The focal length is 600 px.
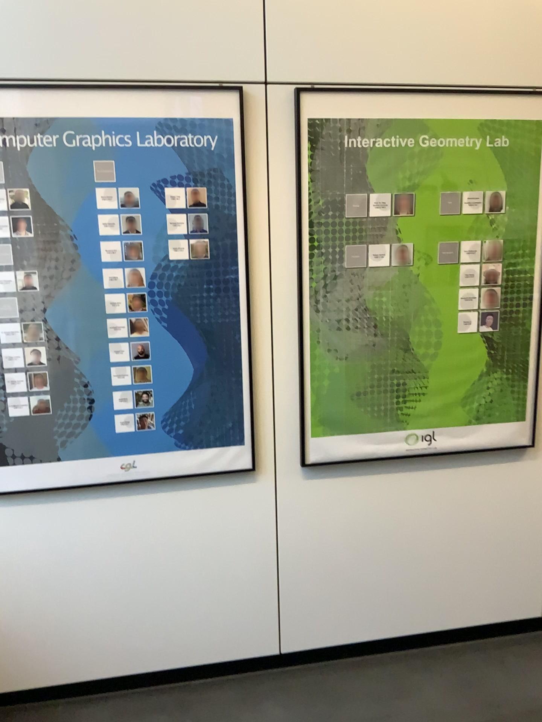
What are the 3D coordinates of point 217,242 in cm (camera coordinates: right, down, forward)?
(-17, -37, 199)

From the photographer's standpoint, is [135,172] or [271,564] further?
[271,564]

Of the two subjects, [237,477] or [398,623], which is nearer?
[237,477]

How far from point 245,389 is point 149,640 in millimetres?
1019

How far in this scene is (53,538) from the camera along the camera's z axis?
2104mm

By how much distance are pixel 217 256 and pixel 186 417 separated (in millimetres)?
560

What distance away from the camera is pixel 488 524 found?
7.86ft

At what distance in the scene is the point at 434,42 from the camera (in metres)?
2.02

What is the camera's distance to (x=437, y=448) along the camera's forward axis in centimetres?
227

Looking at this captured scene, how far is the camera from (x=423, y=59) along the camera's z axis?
79.4 inches

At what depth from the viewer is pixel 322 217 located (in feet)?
6.66

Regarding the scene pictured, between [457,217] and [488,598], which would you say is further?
[488,598]

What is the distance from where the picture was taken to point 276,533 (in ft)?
7.38

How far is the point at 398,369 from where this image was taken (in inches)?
85.6

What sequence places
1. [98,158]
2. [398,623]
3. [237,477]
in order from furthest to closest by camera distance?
1. [398,623]
2. [237,477]
3. [98,158]

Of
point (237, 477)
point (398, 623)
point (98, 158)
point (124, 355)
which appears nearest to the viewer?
point (98, 158)

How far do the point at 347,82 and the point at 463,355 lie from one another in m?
1.03

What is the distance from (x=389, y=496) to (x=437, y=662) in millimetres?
709

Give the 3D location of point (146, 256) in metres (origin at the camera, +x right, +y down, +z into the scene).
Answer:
(-0.40, -0.31, 1.95)

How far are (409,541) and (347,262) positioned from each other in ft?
3.68

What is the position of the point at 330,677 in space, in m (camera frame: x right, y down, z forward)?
(0.23, 1.25, 2.31)

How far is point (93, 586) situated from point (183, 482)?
19.7 inches

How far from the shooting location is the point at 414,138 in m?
2.04
